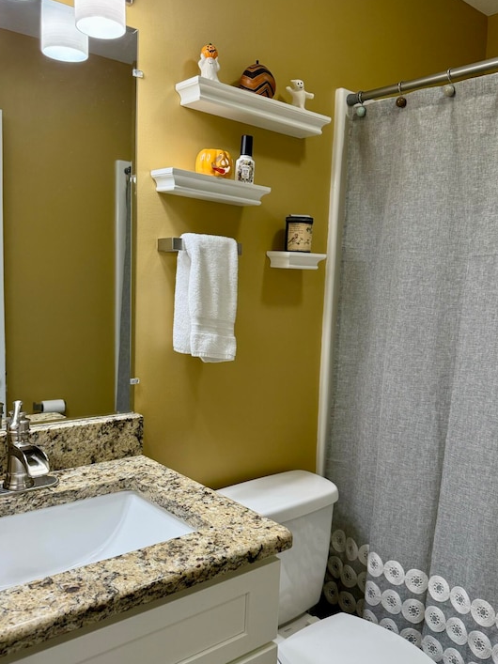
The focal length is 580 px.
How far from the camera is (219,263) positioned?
1430 millimetres

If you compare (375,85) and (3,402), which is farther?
(375,85)

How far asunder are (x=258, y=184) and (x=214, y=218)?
0.67ft

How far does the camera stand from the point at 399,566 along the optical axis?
5.49 feet

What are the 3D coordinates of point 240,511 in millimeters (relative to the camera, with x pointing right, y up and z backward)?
(-17, -347, -1113)

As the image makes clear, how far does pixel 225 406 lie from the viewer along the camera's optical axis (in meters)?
1.63

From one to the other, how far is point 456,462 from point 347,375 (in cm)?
45

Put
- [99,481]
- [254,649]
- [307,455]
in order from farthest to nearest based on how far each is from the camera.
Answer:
[307,455]
[99,481]
[254,649]

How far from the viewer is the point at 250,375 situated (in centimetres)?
170

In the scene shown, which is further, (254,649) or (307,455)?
(307,455)

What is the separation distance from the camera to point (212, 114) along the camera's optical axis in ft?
4.96

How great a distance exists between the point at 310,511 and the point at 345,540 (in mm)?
335

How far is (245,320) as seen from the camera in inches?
65.7

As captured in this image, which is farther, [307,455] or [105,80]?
[307,455]

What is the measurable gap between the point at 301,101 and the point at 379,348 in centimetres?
75

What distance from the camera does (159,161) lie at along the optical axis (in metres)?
1.42

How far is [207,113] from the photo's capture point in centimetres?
150

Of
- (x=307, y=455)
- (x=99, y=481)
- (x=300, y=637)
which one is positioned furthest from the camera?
(x=307, y=455)

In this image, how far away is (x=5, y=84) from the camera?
3.90ft

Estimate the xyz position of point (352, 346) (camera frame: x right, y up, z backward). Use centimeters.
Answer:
(33, -5, -185)

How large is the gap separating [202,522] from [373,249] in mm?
1066

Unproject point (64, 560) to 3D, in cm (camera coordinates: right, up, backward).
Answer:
(-36, -44, -111)

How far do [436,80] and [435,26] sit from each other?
701 mm
